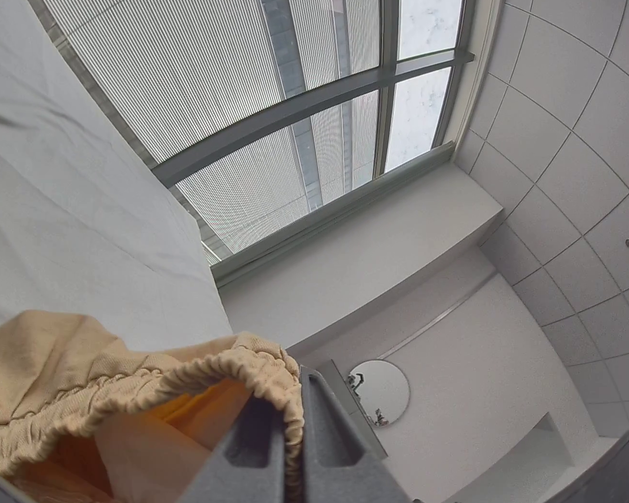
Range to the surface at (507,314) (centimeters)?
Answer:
Roughly 249.1 centimeters from the viewpoint.
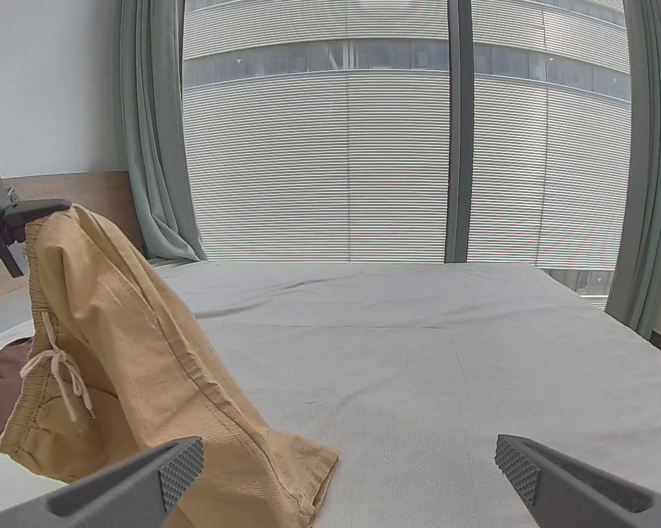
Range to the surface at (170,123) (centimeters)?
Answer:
Roughly 134.5 centimeters from the viewpoint.
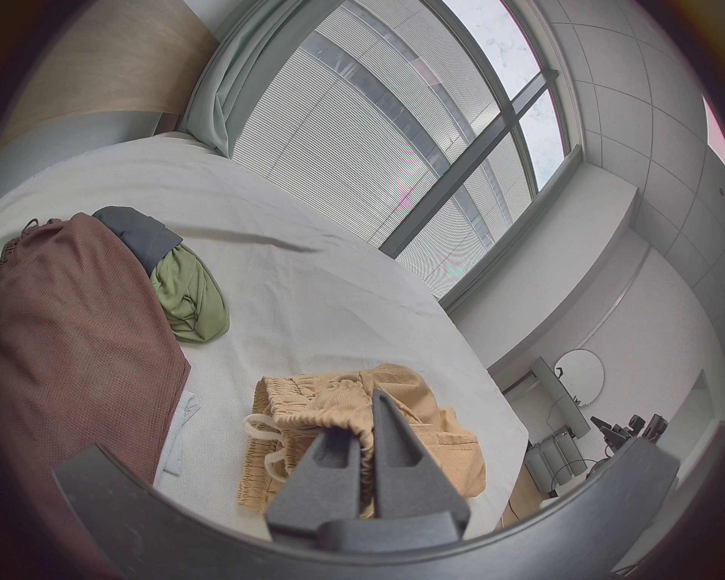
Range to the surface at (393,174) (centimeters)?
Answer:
Roughly 119.1 centimeters from the viewpoint.
